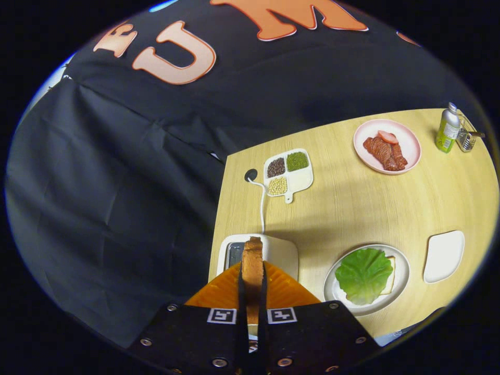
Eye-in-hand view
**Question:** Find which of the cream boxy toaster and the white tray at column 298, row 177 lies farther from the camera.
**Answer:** The white tray

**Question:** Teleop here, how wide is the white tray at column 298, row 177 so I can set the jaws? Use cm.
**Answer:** About 15.5 centimetres

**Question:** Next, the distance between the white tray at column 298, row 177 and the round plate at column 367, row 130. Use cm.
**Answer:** About 28.5 centimetres

